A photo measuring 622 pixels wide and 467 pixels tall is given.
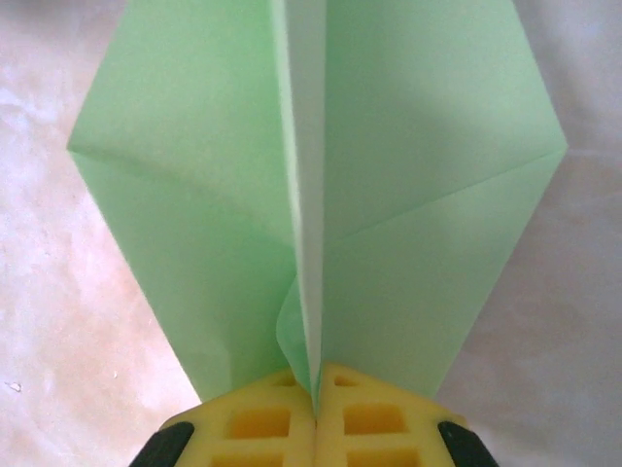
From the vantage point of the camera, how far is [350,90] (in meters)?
0.09

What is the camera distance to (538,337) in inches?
3.42

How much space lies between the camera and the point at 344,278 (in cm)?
8.9

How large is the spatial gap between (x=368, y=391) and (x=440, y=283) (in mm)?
30

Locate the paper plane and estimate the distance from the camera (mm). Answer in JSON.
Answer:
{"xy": [428, 195], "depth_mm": 84}

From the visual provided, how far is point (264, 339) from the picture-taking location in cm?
9.4

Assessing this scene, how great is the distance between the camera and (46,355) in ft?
0.44

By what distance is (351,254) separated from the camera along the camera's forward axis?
8.8 cm

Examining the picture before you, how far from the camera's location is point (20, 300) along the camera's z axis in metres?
0.14

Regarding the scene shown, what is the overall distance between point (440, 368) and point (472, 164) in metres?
0.05

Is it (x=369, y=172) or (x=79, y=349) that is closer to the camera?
(x=369, y=172)

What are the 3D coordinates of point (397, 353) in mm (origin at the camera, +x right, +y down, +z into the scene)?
(21, 28, 91)

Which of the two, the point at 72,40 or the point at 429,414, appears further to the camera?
the point at 72,40

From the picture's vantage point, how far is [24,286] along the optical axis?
0.438ft

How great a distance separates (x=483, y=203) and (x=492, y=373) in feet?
0.13

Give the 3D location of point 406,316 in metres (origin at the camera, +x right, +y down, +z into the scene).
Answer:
(0.022, 0.018, 0.089)

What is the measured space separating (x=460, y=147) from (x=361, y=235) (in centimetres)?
2.9

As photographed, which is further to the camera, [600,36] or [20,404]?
[20,404]
